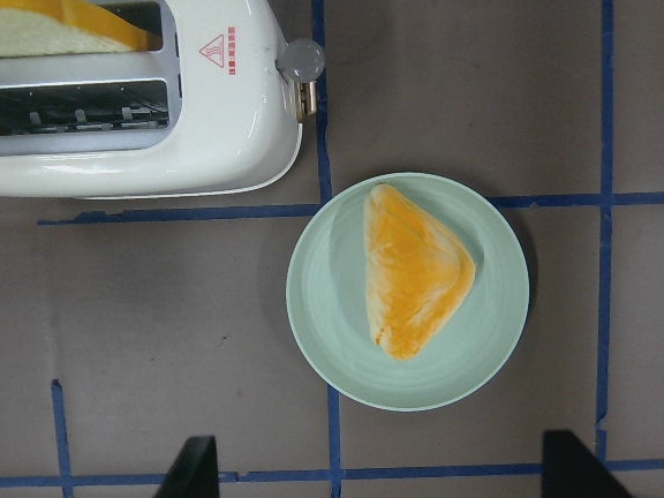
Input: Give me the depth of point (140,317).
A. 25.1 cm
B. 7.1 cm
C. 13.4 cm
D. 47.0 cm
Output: D
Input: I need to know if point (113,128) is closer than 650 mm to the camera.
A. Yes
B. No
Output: A
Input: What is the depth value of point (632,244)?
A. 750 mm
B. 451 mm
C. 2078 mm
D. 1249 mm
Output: B
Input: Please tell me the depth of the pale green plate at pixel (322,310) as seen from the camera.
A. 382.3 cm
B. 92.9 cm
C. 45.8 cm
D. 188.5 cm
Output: C
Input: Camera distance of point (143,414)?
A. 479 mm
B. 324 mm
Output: A
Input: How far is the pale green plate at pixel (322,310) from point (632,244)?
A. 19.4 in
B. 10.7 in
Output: B
